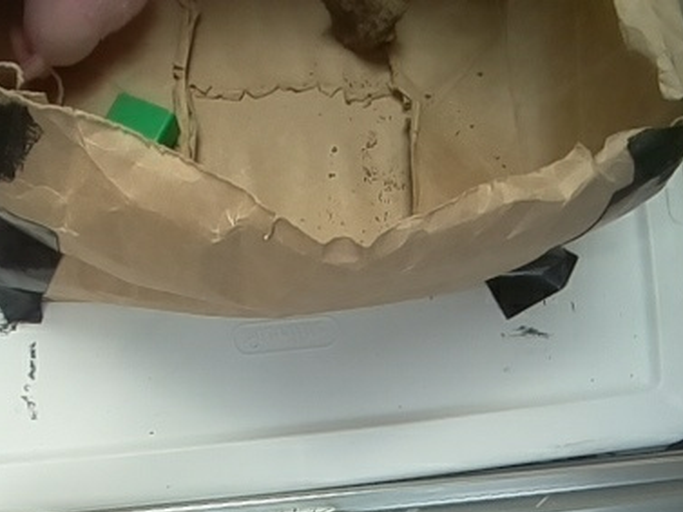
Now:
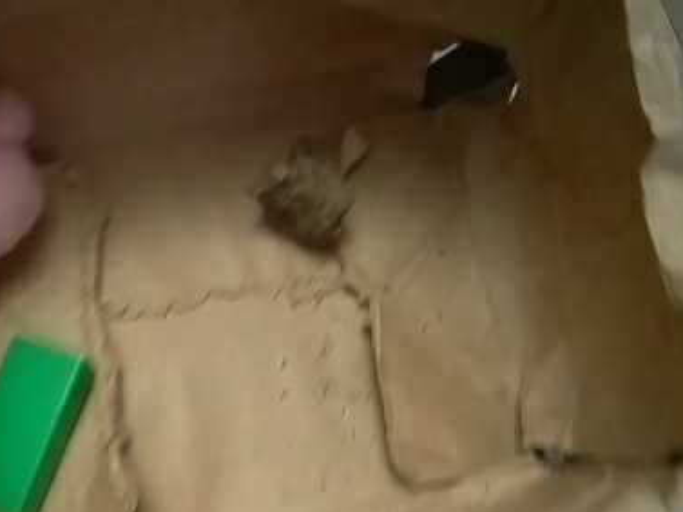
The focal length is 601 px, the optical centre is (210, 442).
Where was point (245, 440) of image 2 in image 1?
[294, 206]
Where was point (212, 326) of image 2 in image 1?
[278, 111]
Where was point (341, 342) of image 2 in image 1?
[384, 138]
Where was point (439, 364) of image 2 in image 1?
[465, 163]
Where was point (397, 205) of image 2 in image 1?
[446, 30]
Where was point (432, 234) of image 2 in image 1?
[473, 57]
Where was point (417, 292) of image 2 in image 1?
[454, 102]
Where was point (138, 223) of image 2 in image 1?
[226, 23]
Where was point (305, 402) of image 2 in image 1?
[347, 181]
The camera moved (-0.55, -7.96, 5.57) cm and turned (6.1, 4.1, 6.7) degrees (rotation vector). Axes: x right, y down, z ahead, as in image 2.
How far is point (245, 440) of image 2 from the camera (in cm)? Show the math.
In image 1: (294, 206)
Lens distortion: small
Without the rotation = (294, 206) rotated by (-6.1, -4.1, -6.7) degrees = (225, 273)
Disparity in y = 273 - 440 = -167 px
Pixels from centre = 273 - 442 = -169 px
Depth = (focal length * move down - pixels from centre * move ahead) / disparity = (601 * (-7.96) - (-169) * 5.57) / (-167) = (-4783.96 - (-941.33)) / (-167) = -3842.63 / (-167) = 23.0 cm
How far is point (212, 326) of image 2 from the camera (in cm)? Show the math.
In image 1: (278, 111)
Lens distortion: too large to triangulate
Estimated depth ~ 22.9 cm
